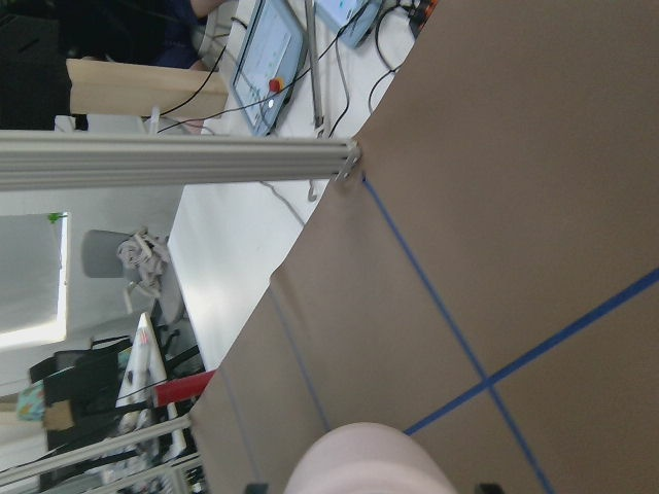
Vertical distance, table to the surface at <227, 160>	19 centimeters
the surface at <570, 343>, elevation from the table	0 centimeters
